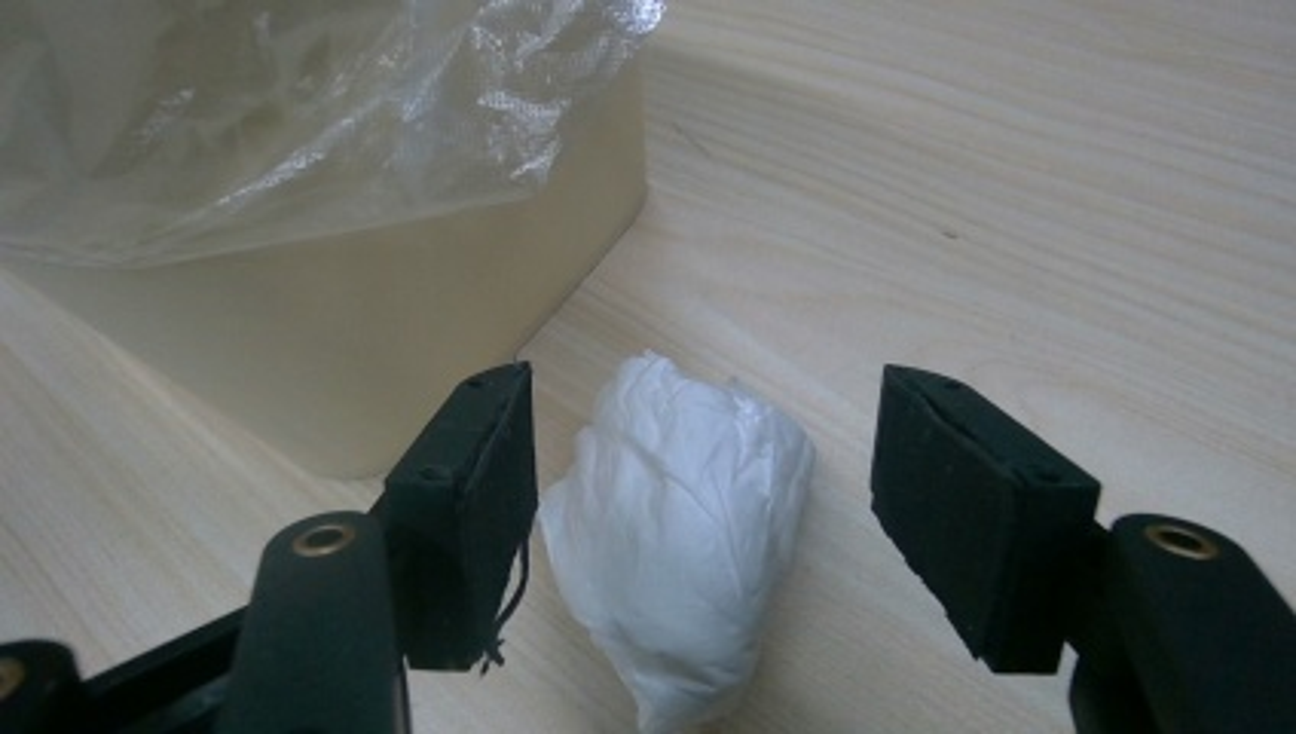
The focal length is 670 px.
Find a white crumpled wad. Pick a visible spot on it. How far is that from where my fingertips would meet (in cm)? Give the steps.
Where the fingertips would meet: pixel (699, 405), depth ≈ 11.2 cm
White crumpled wad: pixel (683, 518), depth ≈ 12.0 cm
Ahead = object depth - fingertip depth = 12.0 - 11.2 = 0.8 cm
Right of the fingertips ≈ -0.2 cm
Down from the fingertips ≈ 2.1 cm
Total distance = √(ahead² + right² + down²) = √(0.8² + (-0.2)² + 2.1²) = 2.3 cm
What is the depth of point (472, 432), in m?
0.080
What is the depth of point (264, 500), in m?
0.170
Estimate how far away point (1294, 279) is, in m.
0.179
